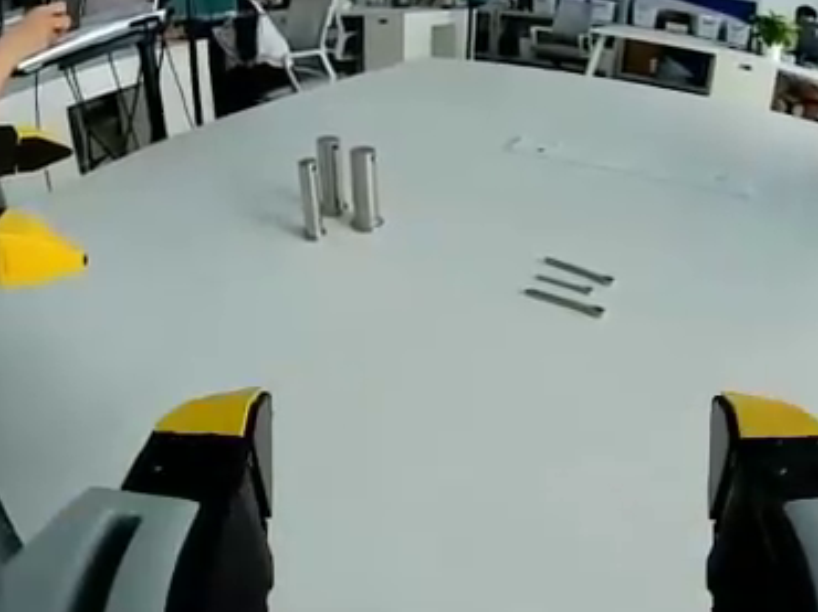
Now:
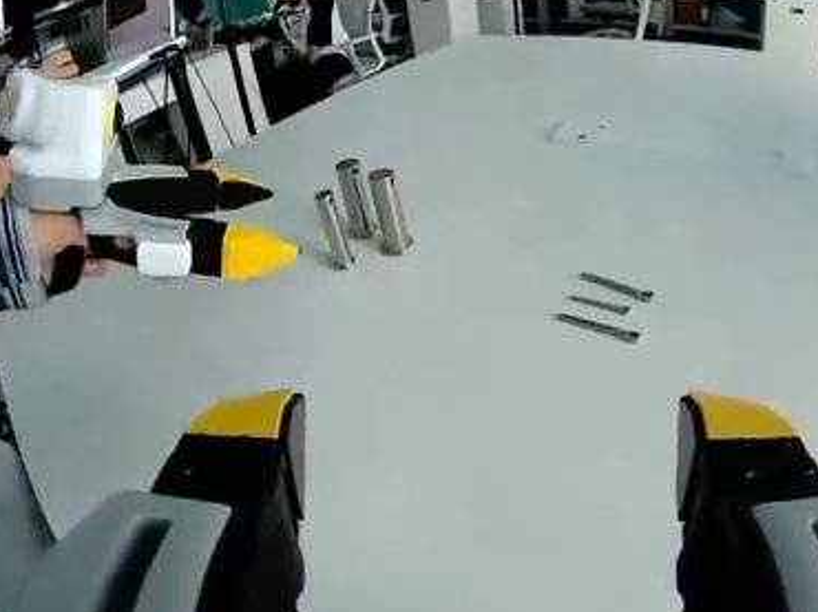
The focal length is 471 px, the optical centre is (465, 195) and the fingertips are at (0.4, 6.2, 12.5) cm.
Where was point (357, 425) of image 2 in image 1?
[330, 382]
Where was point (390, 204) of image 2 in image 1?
[367, 181]
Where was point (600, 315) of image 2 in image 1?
[565, 292]
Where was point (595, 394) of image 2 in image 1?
[565, 359]
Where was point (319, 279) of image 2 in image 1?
[289, 248]
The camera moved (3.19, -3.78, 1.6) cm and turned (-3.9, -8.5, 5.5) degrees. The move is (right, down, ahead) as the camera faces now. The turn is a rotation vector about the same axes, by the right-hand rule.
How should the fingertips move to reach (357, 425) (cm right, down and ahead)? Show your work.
In image 1: (330, 382)
Lens distortion: too large to triangulate
Depth: about 22.4 cm
Right of the camera: about -5.8 cm
Down from the camera: about 12.2 cm
From the fingertips = (right, down, depth) - fingertips = (-5.8, 12.2, 22.4) - (0.4, 6.2, 12.5) = (-6.2, 6.0, 9.9) cm
Between the fingers? no
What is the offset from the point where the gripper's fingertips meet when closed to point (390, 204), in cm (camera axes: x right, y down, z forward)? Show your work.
In image 1: (367, 181)
Lens distortion: small
With the camera's turn undone = (367, 181) rotated by (3.9, 8.5, -5.5) degrees = (436, 155)
Parallax in y = 155 - 204 = -49 px
Pixels from centre = 155 - 195 = -40 px
Depth = (focal length * move down - pixels from centre * move ahead) / parallax = (471 * (-3.78) - (-40) * 1.6) / (-49) = (-1780.38 - (-64)) / (-49) = -1716.38 / (-49) = 35.0 cm
Right of the camera = (x - centre x) * depth / focal length = (390 - 465) * 35.0 / 471 = -5.6 cm
Down from the camera = (y - centre y) * depth / focal length = (204 - 195) * 35.0 / 471 = 0.7 cm
From the fingertips = (right, down, depth) - fingertips = (-5.6, 0.7, 35.0) - (0.4, 6.2, 12.5) = (-6.0, -5.5, 22.5) cm
Between the fingers? no
